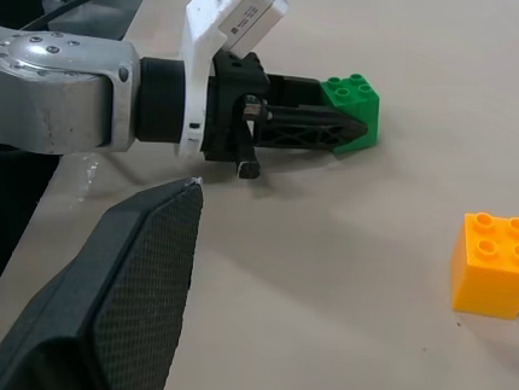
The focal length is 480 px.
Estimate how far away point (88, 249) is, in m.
0.068
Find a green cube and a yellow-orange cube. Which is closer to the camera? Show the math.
Green cube: at (350, 94), depth ≈ 29.1 cm
Yellow-orange cube: at (495, 271), depth ≈ 20.0 cm
Compare the depths: 20.0 < 29.1
Closer to the camera: yellow-orange cube
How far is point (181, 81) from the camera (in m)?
0.245
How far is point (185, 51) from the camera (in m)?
0.247
